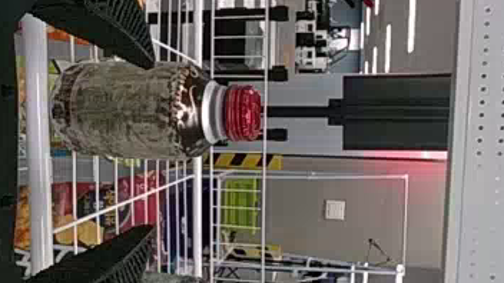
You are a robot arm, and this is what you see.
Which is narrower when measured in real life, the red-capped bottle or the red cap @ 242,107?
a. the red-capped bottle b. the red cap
b
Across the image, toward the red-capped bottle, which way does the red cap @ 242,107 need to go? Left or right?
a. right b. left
b
